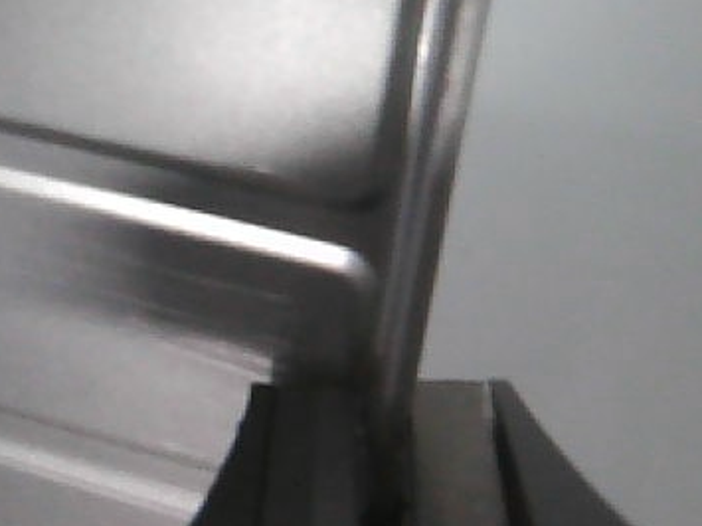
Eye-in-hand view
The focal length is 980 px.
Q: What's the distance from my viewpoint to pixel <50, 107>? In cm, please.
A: 12.4 cm
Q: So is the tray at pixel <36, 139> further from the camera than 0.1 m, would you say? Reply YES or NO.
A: YES
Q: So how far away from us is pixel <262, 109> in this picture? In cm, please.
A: 11.6 cm
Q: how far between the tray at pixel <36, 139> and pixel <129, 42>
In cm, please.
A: 1.8 cm
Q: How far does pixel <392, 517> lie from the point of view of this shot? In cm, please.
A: 10.0 cm
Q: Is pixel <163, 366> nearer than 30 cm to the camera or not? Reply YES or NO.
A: YES
